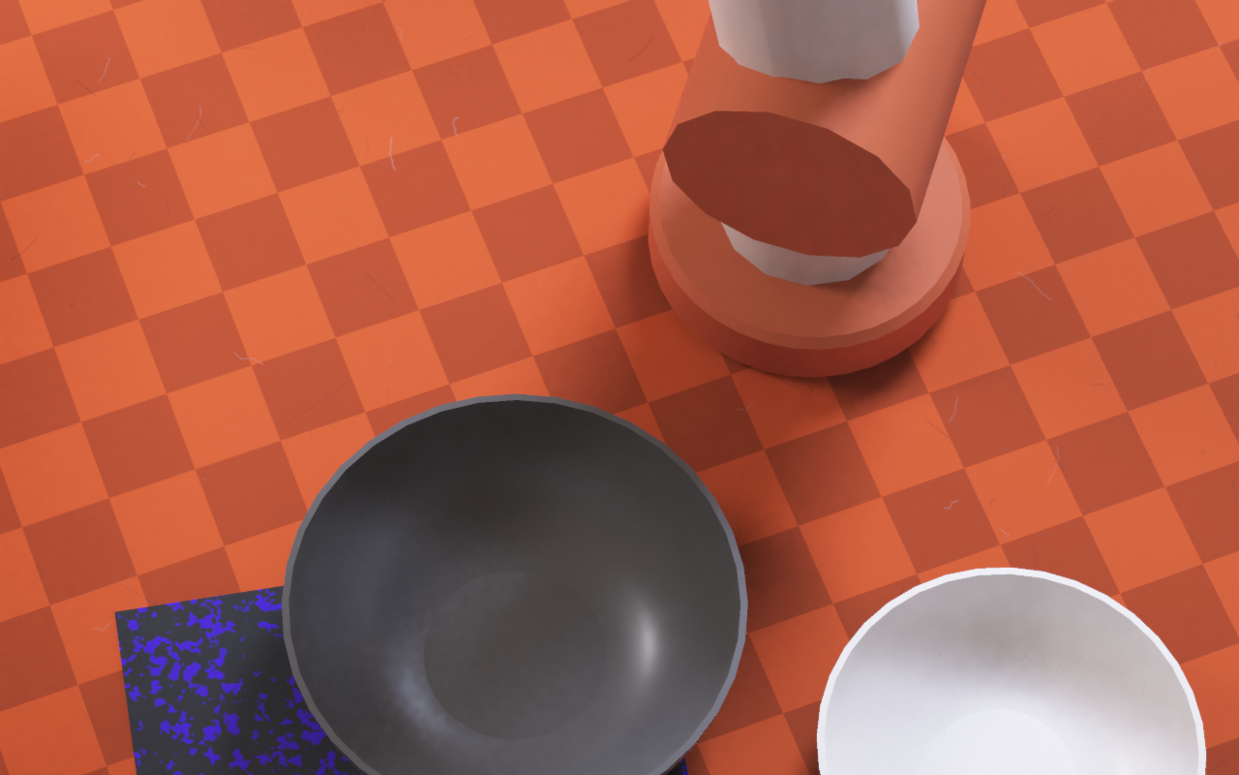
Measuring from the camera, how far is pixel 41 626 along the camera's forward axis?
68.35 inches

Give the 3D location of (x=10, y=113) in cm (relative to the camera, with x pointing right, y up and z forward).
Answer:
(-27.9, 12.5, 185.0)

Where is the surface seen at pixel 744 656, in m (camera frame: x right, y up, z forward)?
(0.054, -0.116, 1.737)

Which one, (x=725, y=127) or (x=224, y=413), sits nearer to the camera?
(x=725, y=127)

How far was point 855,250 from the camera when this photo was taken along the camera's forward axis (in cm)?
170.1

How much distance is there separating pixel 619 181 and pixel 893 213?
211 millimetres

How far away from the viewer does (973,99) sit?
1864mm

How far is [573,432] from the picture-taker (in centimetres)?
173.4

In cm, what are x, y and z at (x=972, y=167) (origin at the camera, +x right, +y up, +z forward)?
(16.1, 10.1, 184.8)

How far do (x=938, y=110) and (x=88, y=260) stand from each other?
404 mm

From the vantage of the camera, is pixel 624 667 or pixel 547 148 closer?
pixel 624 667

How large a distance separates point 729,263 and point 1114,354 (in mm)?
179

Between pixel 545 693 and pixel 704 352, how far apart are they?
0.180 metres

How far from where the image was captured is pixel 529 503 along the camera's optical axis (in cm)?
175.1

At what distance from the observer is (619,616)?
5.700 feet

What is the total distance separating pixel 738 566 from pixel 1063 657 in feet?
0.490

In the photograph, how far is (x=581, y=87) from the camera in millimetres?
1862

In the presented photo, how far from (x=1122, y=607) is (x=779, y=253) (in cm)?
21.5

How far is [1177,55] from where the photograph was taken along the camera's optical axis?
187.7 centimetres

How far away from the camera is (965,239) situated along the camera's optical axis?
5.888ft
